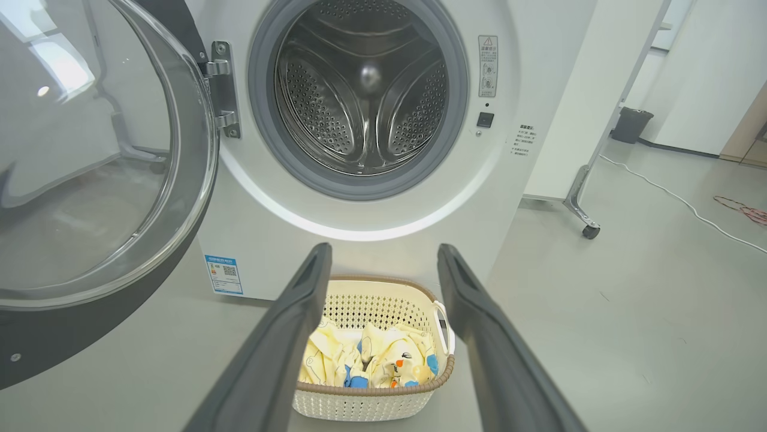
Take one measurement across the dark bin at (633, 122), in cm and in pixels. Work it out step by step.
Actual size ≈ 27.7 cm
Opposite edges: (624, 142), (639, 110)
Size in pixels = √((639 − 624)² + (142 − 110)²) = 35 px
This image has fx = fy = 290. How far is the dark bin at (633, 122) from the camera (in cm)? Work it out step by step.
Depth = focal length × actual size ÷ size in pixels = 290 × 27.7 ÷ 35 = 229.5 cm
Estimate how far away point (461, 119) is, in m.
0.447
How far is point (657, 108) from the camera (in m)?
2.567
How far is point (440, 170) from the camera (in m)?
0.495
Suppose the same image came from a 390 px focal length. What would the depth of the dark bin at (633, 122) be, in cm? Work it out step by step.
Depth = focal length × actual size ÷ size in pixels = 390 × 27.7 ÷ 35 = 308.7 cm
